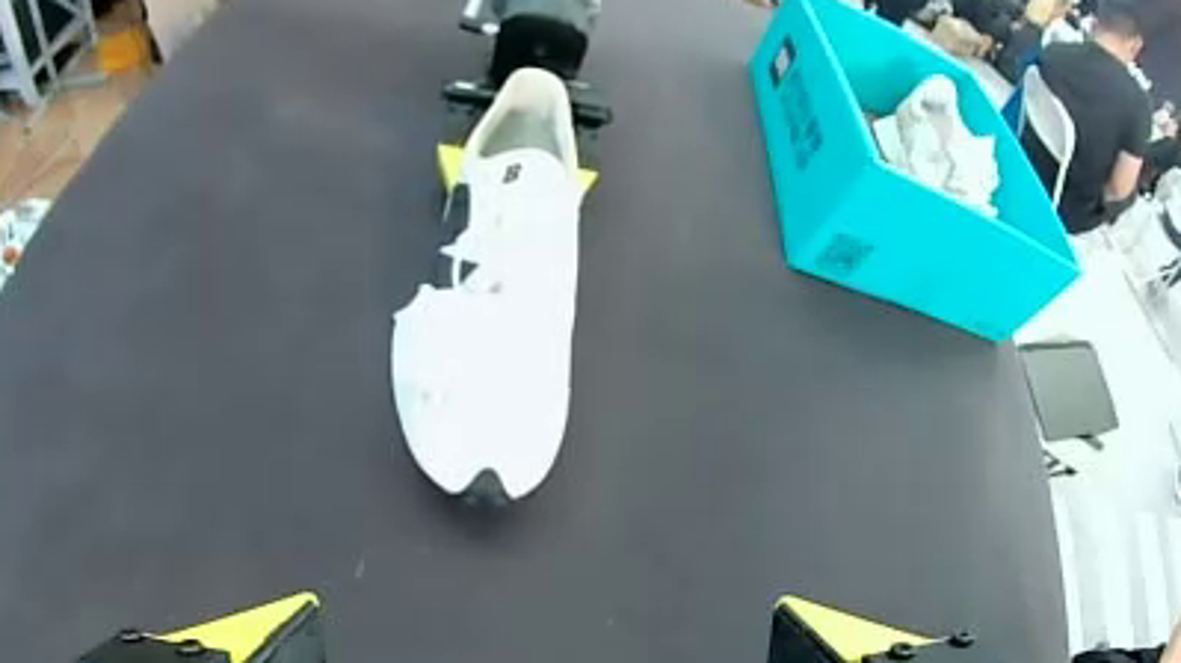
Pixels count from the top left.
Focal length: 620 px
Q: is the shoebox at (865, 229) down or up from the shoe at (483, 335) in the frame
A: up
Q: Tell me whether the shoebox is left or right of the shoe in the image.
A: right
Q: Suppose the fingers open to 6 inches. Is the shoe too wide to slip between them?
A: no
